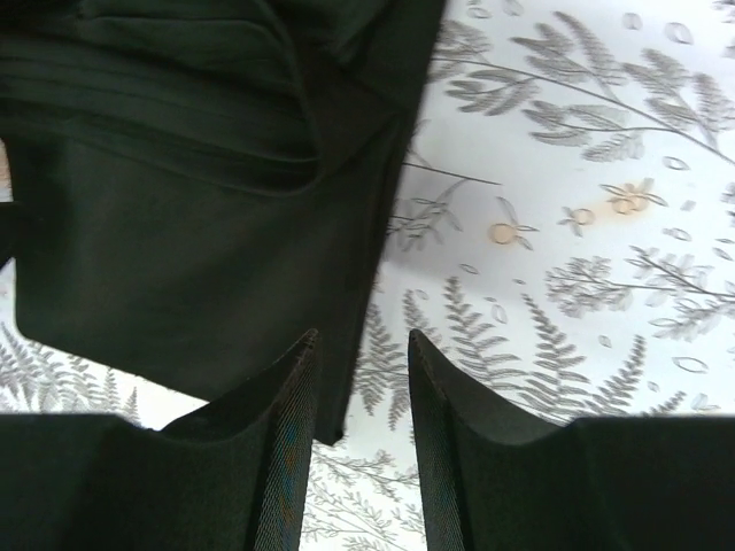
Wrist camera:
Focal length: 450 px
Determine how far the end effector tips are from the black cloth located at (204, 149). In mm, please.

About 91 mm straight-line.

